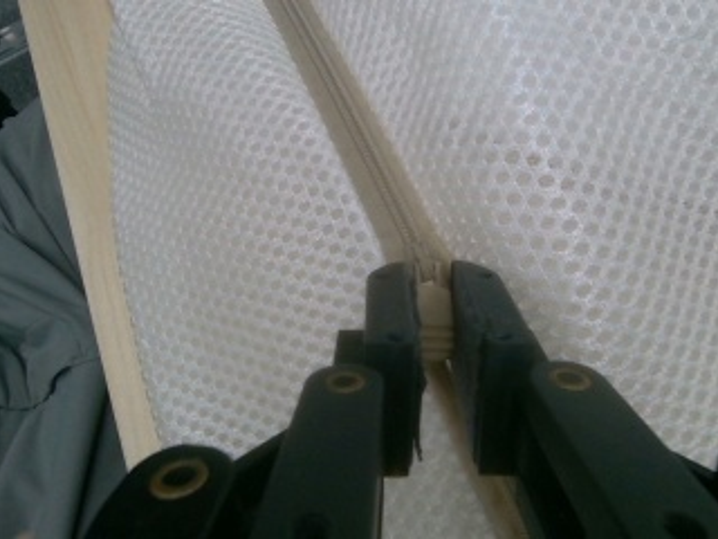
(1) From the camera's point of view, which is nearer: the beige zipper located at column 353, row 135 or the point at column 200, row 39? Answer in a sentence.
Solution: The nearer one is the beige zipper located at column 353, row 135.
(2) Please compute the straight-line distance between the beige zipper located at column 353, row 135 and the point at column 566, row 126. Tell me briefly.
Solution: Somewhere around 5.0 cm.
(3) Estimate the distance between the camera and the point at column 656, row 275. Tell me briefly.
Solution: 10.3 cm from the camera.
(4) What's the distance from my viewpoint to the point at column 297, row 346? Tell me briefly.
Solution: Close to 10.2 cm.
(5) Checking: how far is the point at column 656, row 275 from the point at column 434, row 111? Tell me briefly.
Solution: They're about 6.3 cm apart.
